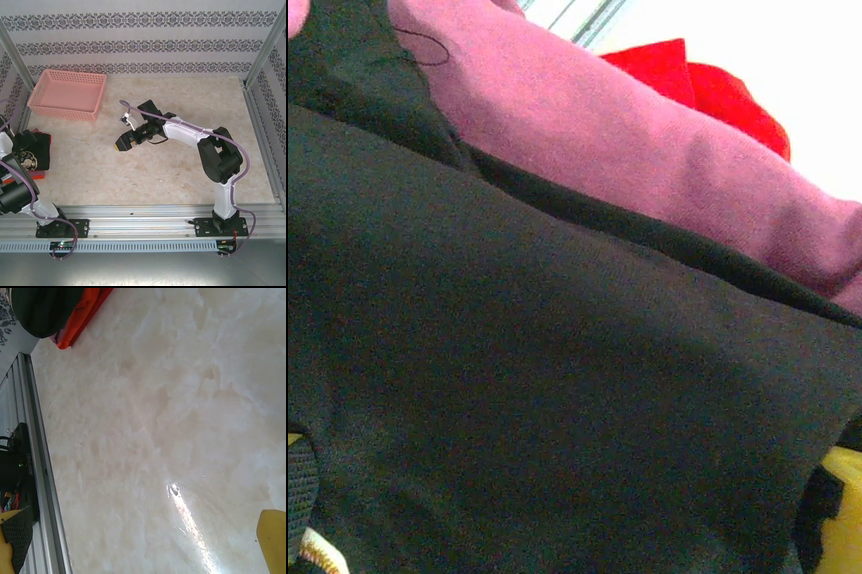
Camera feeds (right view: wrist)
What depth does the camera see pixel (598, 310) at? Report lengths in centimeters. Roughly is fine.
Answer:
The camera is 9 centimeters from pixel (598, 310).
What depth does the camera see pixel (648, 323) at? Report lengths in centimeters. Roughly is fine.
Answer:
The camera is 9 centimeters from pixel (648, 323).
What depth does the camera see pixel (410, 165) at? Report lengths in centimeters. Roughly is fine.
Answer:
The camera is 9 centimeters from pixel (410, 165).
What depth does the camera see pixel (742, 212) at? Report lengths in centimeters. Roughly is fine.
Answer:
The camera is 12 centimeters from pixel (742, 212).
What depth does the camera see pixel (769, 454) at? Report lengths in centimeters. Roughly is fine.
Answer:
The camera is 8 centimeters from pixel (769, 454).
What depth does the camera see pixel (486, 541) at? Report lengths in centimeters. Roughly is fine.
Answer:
The camera is 9 centimeters from pixel (486, 541).
